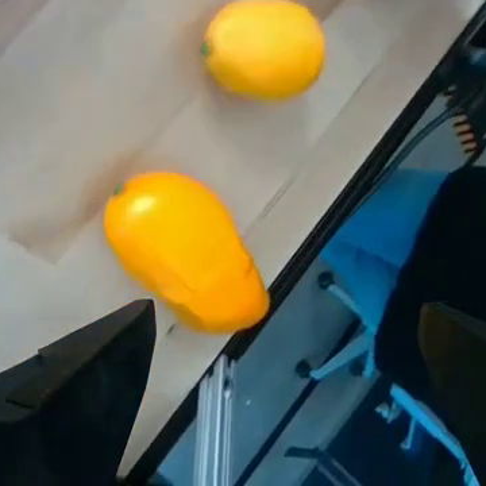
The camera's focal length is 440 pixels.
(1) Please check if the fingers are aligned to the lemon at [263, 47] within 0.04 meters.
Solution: No
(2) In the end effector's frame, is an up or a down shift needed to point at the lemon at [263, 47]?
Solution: Up
